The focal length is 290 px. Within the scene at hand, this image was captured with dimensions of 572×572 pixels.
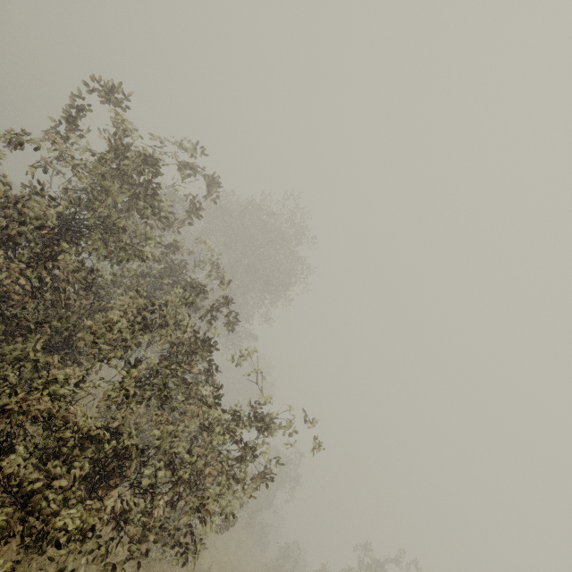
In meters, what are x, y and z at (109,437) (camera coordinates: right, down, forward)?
(-3.21, 2.76, 5.20)

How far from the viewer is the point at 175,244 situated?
8852 mm

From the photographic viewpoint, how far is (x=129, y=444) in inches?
189

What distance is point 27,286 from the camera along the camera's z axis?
573 centimetres

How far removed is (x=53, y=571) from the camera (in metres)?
5.75

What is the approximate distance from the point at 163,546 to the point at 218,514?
16.0 ft

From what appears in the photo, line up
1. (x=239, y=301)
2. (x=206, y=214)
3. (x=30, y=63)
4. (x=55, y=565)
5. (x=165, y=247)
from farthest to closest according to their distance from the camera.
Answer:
1. (x=30, y=63)
2. (x=239, y=301)
3. (x=206, y=214)
4. (x=165, y=247)
5. (x=55, y=565)

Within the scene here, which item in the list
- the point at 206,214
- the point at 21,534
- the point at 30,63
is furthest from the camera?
the point at 30,63

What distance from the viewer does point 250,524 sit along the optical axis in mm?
22922

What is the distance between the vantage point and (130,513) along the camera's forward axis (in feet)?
15.2

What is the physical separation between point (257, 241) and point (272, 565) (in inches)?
946

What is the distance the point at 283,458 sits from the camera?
24.5 m

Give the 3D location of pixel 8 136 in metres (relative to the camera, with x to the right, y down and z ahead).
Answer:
(-4.18, -2.26, 4.31)

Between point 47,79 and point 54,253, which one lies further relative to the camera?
point 47,79

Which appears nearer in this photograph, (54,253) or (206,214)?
(54,253)

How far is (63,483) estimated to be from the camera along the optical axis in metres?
3.69

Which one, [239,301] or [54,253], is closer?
[54,253]

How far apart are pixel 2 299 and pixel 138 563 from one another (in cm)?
627

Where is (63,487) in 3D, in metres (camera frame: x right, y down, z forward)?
(-3.05, 2.77, 3.92)

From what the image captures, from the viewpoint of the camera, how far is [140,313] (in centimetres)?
577
